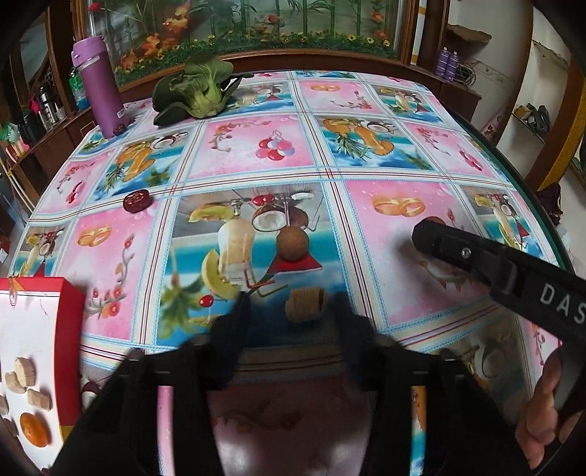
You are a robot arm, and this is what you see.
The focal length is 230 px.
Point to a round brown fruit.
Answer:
292,244
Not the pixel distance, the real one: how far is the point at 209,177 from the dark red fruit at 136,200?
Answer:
Somewhere around 7.2 cm.
